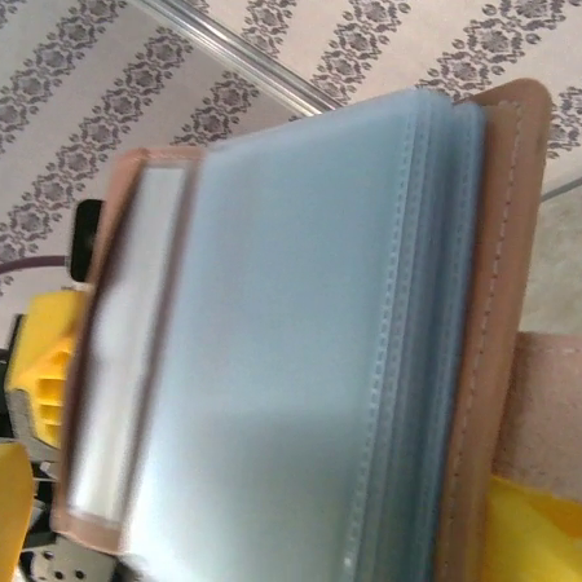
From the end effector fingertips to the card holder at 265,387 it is 1.7 cm.
